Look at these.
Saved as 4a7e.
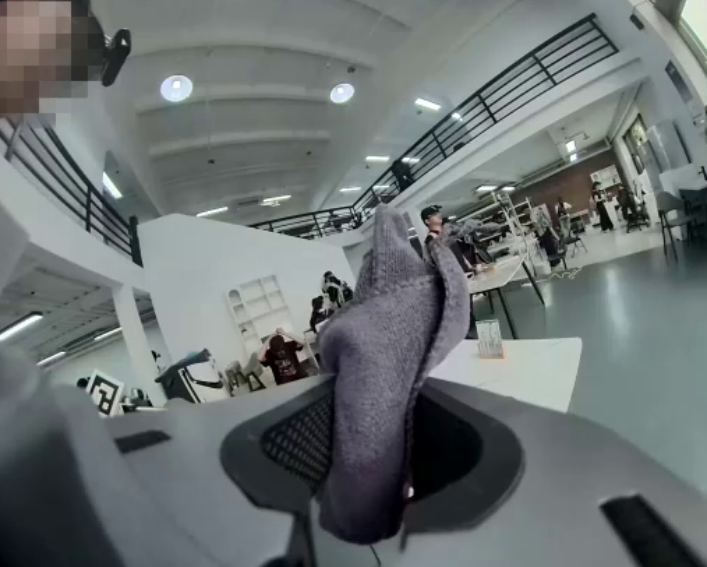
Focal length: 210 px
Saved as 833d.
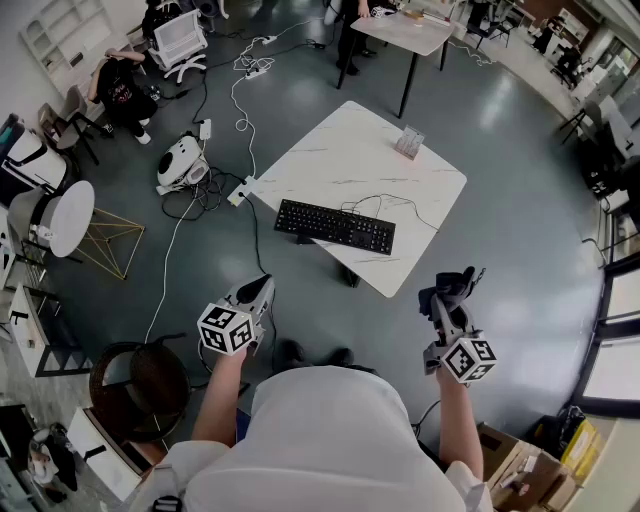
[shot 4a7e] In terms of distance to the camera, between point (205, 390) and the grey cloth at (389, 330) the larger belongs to point (205, 390).
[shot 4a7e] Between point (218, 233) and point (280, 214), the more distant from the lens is point (280, 214).
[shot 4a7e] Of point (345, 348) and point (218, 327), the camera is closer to point (345, 348).
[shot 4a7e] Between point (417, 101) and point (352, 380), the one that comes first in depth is point (352, 380).
